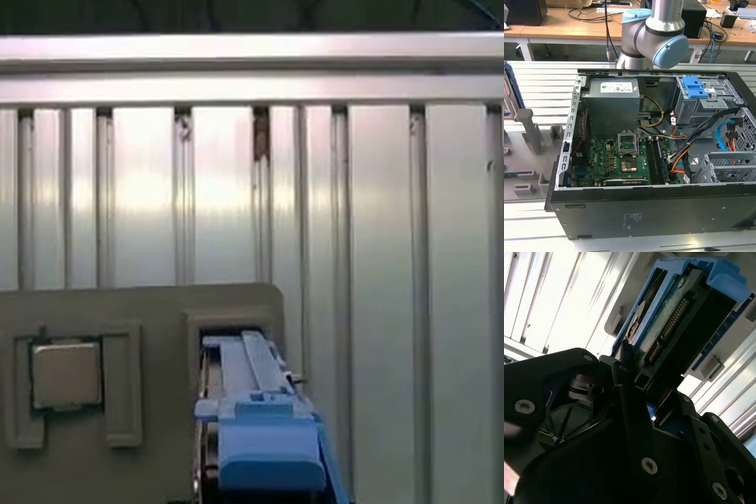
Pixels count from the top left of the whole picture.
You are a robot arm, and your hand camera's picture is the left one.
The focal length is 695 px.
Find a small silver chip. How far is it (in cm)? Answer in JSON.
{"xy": [65, 372], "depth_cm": 33.1}
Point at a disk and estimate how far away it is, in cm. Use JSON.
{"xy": [269, 503], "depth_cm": 11.7}
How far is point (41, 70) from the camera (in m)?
0.358
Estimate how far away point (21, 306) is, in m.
0.341
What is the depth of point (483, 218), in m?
0.354
